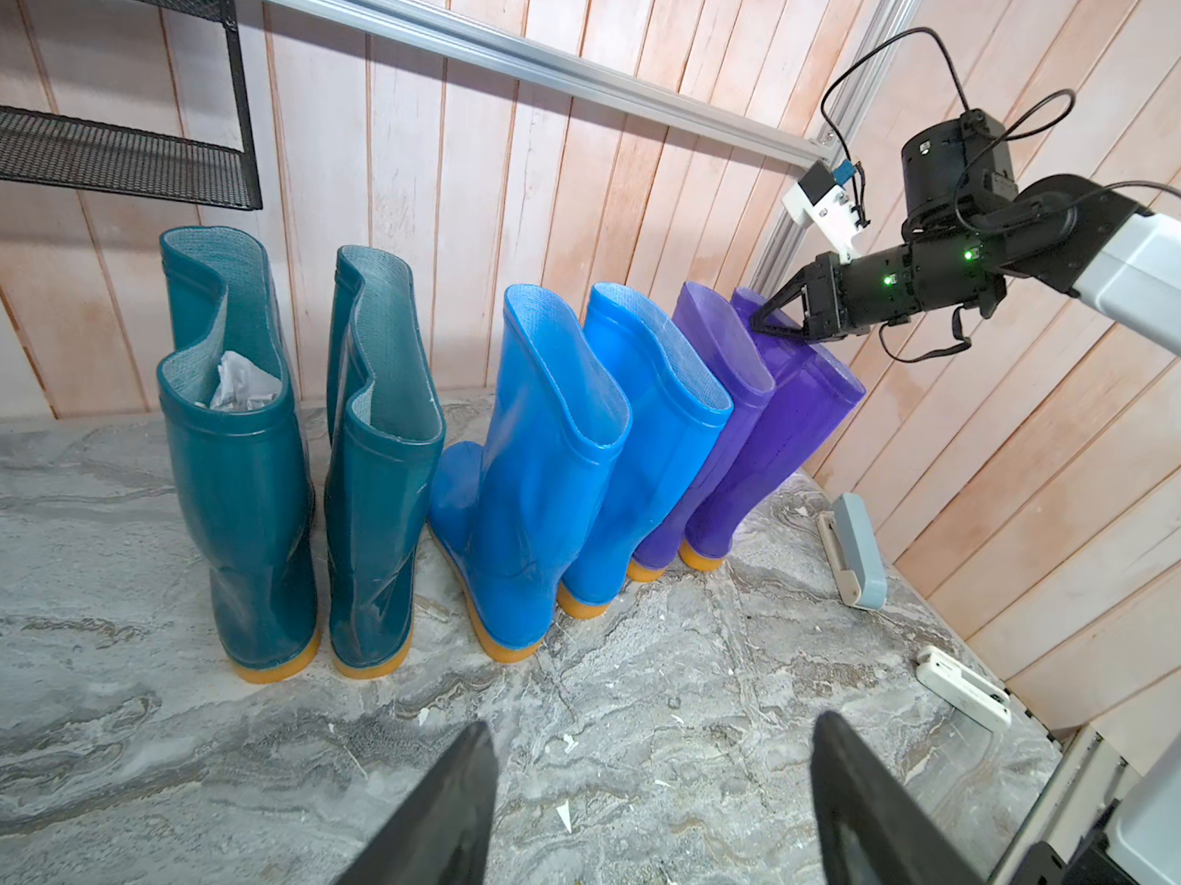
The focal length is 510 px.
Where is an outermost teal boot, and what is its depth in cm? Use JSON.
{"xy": [241, 470], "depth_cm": 23.7}
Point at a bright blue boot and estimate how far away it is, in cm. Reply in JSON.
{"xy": [679, 401], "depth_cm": 34.9}
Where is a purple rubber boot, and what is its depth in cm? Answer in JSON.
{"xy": [704, 316], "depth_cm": 44.1}
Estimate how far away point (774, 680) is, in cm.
52.8
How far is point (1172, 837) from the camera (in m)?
0.344
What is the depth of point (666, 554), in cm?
53.6
